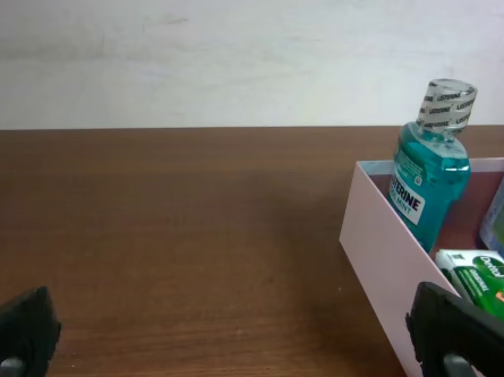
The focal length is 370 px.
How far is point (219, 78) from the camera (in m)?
0.579
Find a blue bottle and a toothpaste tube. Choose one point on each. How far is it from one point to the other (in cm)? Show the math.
Blue bottle: at (430, 177), depth ≈ 26.2 cm
Toothpaste tube: at (476, 270), depth ≈ 30.2 cm
Difference across the image ≈ 9.8 cm
Depth difference = 30.2 - 26.2 = 4.0 cm
Straight-line distance = sqrt(difference across the image^2 + depth difference^2) = sqrt(9.8^2 + 4.0^2) = 10.6 cm
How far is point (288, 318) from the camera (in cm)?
29.4
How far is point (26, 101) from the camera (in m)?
0.572
